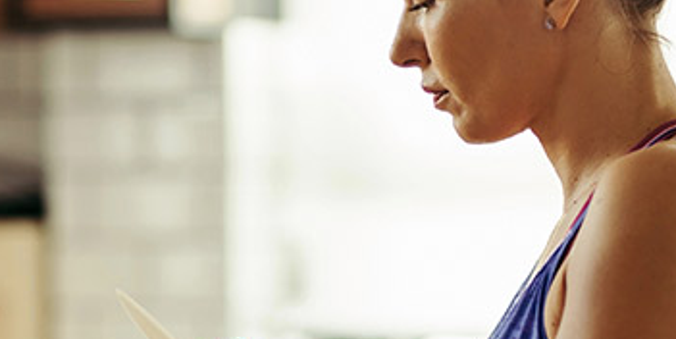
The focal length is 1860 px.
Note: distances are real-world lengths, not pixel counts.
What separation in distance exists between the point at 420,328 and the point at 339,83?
550mm

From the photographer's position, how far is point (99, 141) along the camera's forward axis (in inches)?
146

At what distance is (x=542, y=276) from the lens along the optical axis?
1409 mm

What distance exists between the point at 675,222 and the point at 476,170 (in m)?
2.55

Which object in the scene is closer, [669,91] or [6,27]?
[669,91]

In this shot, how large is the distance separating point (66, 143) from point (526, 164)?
0.94m

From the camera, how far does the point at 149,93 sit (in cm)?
368

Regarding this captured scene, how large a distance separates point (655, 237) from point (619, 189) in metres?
0.05

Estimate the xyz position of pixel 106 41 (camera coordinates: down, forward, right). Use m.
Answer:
(-0.26, 3.71, -0.46)

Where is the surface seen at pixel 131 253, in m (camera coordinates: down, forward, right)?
(0.17, 3.71, -0.41)

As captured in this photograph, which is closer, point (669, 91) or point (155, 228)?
point (669, 91)

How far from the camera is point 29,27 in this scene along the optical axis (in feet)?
12.1

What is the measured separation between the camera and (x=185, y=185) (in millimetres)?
3671

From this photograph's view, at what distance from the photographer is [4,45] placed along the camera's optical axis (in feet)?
13.2

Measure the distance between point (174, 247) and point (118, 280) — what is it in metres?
0.14

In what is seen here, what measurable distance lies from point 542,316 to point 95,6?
2.34 meters

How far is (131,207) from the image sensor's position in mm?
3696

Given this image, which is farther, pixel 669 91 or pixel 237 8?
pixel 237 8

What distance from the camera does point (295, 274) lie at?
3.84 m

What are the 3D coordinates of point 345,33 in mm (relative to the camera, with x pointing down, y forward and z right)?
(-283, 3910, 16)

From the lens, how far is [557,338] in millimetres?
1316
